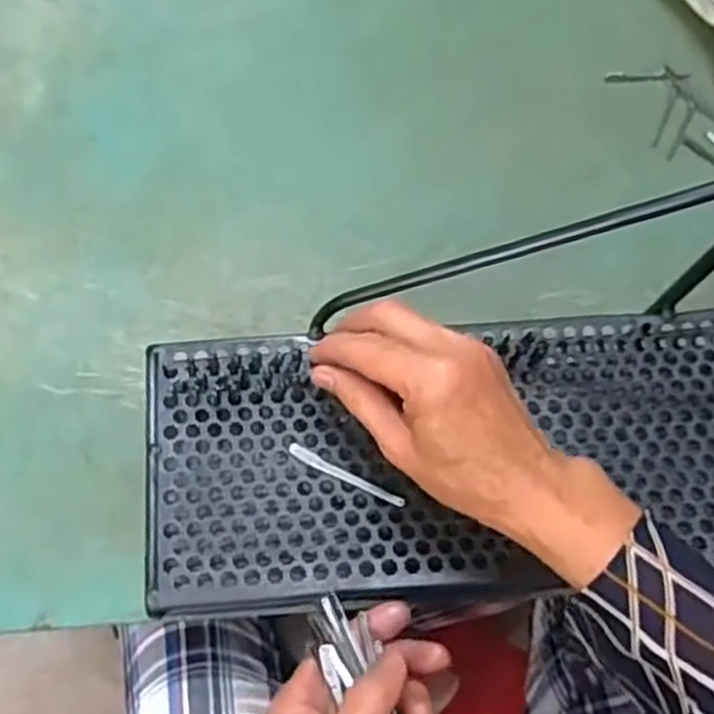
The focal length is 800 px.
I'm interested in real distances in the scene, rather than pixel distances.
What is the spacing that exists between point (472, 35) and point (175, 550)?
17.28 inches

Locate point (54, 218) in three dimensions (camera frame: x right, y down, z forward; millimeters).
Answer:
(-209, -95, 541)

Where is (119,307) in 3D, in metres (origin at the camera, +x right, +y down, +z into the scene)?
(-0.158, -0.033, 0.525)

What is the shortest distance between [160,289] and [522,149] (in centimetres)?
28.5

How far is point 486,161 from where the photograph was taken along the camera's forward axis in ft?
1.939

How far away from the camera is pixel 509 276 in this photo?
1.801 ft

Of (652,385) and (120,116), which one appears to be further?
(120,116)

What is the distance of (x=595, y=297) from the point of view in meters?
0.561

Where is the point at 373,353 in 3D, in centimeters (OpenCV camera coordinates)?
(0.7, -0.2, 37.3)

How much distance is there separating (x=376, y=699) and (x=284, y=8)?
1.628 feet

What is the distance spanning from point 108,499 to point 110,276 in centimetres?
15.0

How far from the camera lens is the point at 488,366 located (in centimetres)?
36.6

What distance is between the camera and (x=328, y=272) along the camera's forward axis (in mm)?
550

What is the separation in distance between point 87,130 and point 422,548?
14.75 inches

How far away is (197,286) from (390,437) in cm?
21.7

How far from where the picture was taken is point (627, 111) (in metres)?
0.618

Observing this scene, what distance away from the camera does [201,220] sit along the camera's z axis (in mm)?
551

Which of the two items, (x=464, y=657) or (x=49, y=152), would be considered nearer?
(x=49, y=152)

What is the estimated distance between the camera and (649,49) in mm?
632

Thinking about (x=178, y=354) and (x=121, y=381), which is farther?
(x=121, y=381)

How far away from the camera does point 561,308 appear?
1.827 feet

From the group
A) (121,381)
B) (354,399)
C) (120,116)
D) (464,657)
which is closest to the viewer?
(354,399)

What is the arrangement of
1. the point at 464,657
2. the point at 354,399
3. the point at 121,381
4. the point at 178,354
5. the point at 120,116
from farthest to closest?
the point at 464,657 → the point at 120,116 → the point at 121,381 → the point at 178,354 → the point at 354,399
